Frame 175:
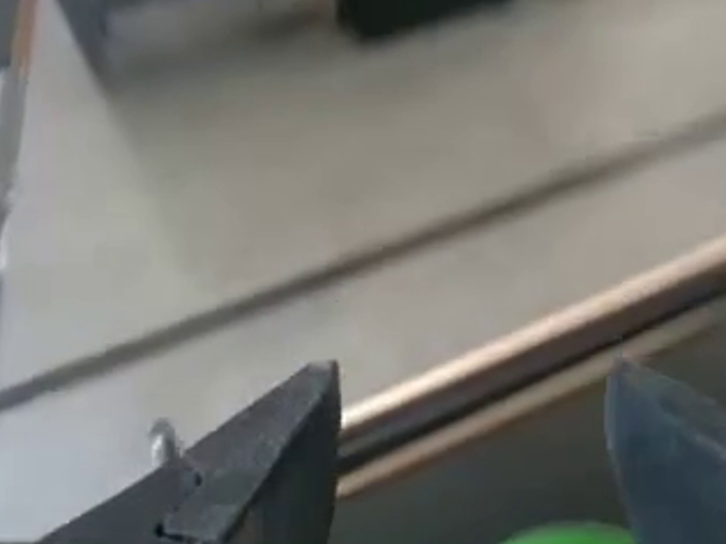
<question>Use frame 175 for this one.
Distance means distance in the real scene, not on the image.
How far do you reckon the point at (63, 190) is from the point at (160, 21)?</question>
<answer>approximately 3.8 ft</answer>
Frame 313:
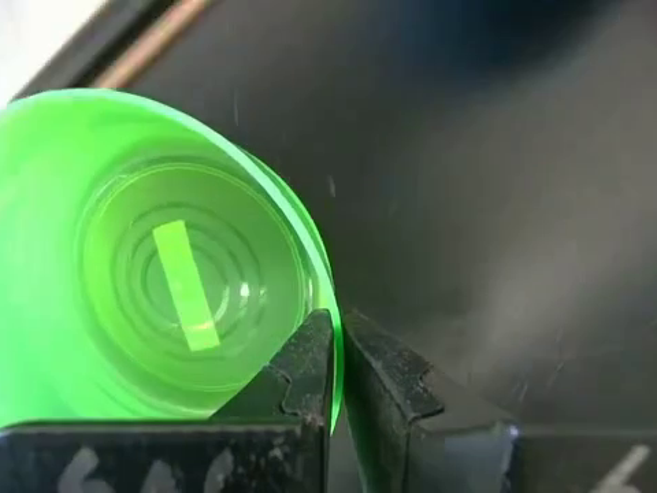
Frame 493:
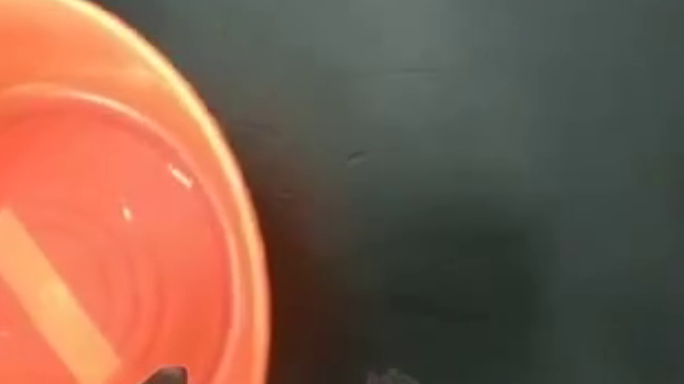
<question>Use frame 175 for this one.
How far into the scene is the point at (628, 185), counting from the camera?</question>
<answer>approximately 6.2 ft</answer>
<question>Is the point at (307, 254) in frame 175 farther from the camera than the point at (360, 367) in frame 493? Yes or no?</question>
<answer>yes</answer>
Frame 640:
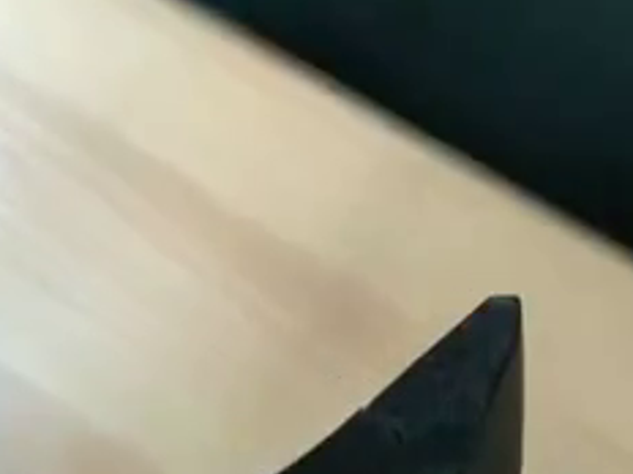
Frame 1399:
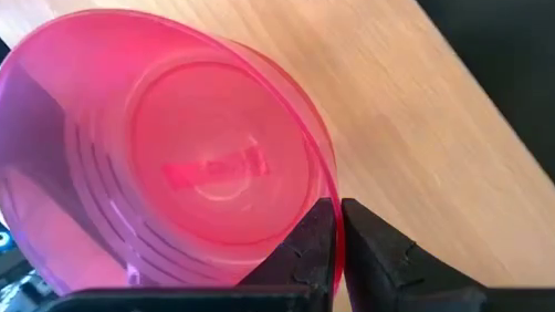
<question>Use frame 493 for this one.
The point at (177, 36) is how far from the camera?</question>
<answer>approximately 0.5 ft</answer>
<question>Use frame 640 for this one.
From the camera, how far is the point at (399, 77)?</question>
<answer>approximately 0.9 ft</answer>
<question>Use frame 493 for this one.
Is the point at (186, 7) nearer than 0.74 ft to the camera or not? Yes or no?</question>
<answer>yes</answer>
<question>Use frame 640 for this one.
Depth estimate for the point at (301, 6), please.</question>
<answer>approximately 0.9 ft</answer>
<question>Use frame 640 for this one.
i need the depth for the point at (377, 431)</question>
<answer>approximately 0.2 ft</answer>
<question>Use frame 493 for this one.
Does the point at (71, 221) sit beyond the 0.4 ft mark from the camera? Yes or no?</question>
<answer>yes</answer>
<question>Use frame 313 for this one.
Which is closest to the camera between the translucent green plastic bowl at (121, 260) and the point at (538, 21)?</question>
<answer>the translucent green plastic bowl at (121, 260)</answer>
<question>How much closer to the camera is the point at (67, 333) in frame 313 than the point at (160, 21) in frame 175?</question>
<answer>10.2 ft</answer>
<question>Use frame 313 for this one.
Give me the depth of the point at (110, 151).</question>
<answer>approximately 0.5 ft</answer>
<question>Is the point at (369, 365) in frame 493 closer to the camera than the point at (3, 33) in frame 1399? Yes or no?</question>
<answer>yes</answer>
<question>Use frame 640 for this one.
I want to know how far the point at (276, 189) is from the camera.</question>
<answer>approximately 0.8 ft</answer>
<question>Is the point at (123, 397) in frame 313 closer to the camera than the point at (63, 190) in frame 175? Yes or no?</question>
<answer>yes</answer>
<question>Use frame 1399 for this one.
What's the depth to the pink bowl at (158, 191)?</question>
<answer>approximately 0.5 ft</answer>
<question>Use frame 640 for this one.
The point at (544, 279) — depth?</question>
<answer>approximately 0.7 ft</answer>
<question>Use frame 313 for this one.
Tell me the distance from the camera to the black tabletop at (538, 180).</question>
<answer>approximately 0.7 ft</answer>
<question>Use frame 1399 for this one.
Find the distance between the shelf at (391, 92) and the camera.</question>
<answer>approximately 0.5 ft</answer>
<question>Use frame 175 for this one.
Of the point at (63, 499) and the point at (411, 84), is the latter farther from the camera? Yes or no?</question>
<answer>yes</answer>
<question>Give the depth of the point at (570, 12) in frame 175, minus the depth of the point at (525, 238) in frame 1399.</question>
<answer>8.1 ft</answer>
